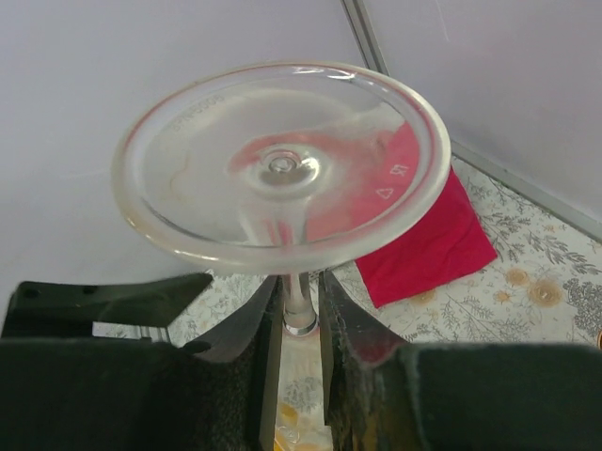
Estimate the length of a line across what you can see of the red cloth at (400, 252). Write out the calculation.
Physical span ≈ 20.6 cm
Opposite edges: (360, 273), (475, 215)
Span in the image = √((475 − 360)² + (273 − 215)²) = 129 px
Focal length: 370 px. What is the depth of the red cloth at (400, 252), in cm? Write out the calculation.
Depth = focal length × physical span / span in the image = 370 × 20.6 / 129 = 59.1 cm
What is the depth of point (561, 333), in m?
0.483
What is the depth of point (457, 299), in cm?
56.9
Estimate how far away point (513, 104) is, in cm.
53.0
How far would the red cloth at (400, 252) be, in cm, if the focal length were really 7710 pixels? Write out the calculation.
Depth = focal length × physical span / span in the image = 7710 × 20.6 / 129 = 1231.2 cm
